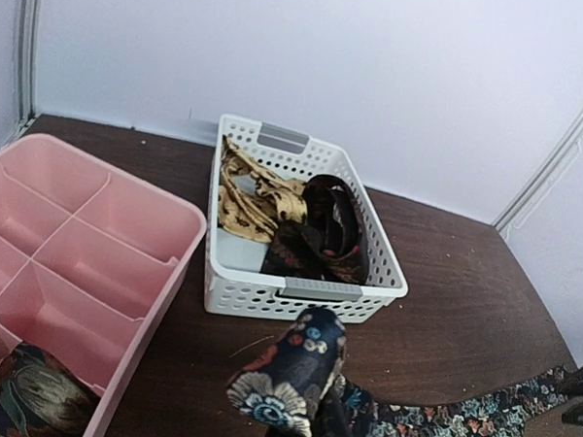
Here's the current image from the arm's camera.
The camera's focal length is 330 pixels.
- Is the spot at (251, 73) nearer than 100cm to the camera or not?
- Yes
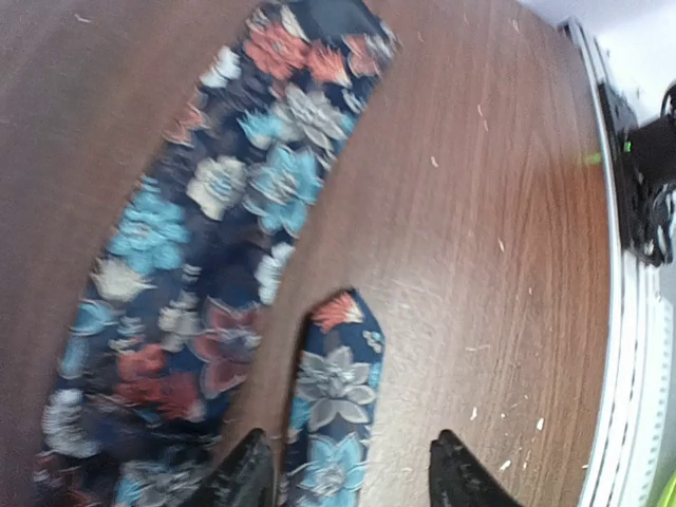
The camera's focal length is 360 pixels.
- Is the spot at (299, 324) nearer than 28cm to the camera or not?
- Yes
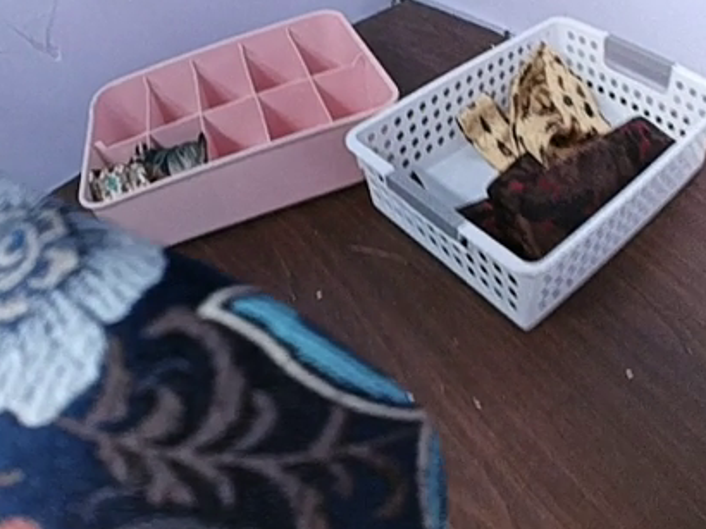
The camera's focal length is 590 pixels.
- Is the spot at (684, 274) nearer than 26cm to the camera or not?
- No
